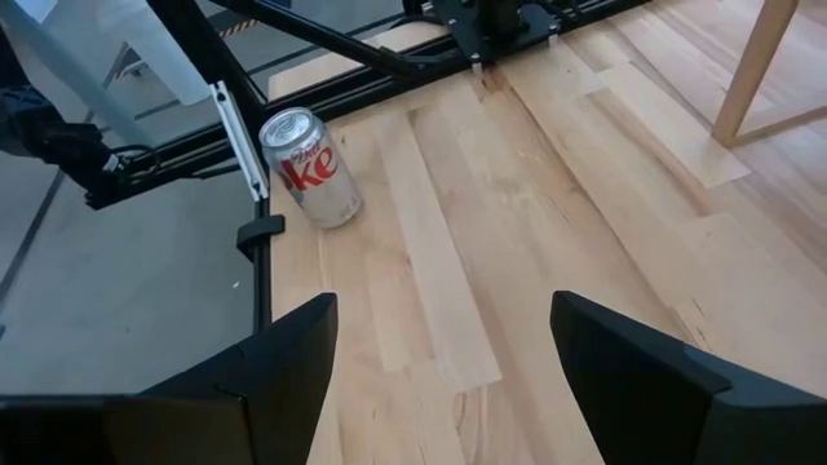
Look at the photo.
[INFO] the silver Diet Coke can located at 303,156 left-right offset: 110 mm to the left
[INFO] end effector to the silver Diet Coke can located at 303,156 axial: 290 mm
